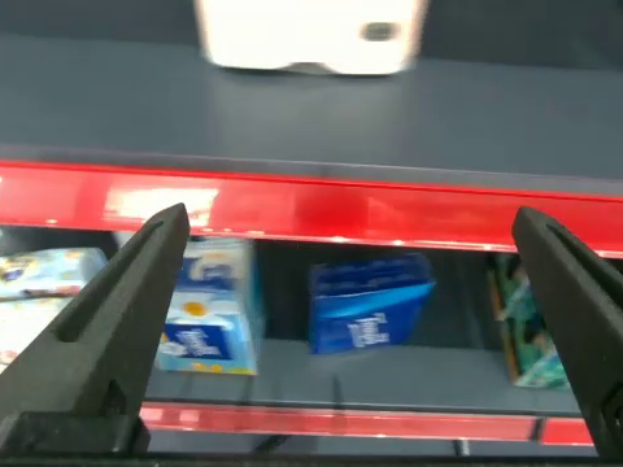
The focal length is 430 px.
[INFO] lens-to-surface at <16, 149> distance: 26.4 cm
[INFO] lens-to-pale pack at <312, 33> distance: 29.8 cm
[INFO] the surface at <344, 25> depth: 29.4 cm
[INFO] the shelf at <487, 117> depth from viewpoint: 29.5 cm
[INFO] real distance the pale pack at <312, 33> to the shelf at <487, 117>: 13.6 cm
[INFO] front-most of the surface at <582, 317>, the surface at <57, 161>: the surface at <582, 317>
